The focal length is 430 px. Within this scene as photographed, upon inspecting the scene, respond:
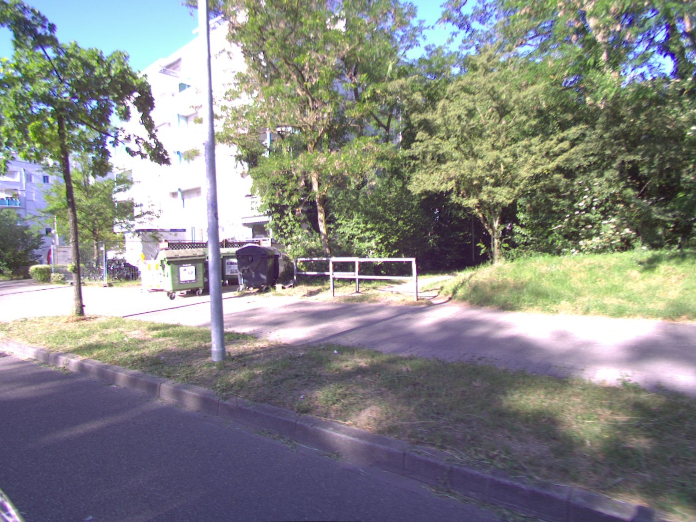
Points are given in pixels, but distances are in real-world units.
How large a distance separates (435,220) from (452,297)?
11305mm

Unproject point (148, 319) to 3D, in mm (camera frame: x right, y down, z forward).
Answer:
(-4484, 1270, 9492)

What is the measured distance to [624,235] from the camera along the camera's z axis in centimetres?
1299

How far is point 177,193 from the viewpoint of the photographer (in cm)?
3221

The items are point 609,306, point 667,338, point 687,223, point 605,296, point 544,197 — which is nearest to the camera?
point 667,338

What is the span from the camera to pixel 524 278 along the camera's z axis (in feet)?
32.8

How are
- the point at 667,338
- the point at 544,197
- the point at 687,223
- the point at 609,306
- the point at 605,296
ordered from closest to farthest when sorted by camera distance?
1. the point at 667,338
2. the point at 609,306
3. the point at 605,296
4. the point at 687,223
5. the point at 544,197

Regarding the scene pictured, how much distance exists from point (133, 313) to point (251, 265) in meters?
3.71

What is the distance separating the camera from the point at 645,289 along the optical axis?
28.1 ft

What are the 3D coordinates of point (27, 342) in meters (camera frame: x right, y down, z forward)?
(-5.54, 1.36, 7.13)

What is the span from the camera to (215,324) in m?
8.42

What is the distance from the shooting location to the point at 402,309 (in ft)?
30.1

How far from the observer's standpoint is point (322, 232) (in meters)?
19.0

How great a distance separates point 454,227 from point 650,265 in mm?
12842

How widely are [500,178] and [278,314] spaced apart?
718cm

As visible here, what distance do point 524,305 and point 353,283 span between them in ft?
21.4

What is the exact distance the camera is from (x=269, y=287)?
13.9 m

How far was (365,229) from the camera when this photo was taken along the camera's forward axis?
15.6 m

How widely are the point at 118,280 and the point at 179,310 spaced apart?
12.1 m

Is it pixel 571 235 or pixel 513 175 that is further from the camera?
pixel 571 235

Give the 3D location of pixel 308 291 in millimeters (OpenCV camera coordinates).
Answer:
(-1179, 864, 12749)

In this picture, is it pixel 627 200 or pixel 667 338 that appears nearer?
pixel 667 338

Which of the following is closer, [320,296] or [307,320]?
[307,320]
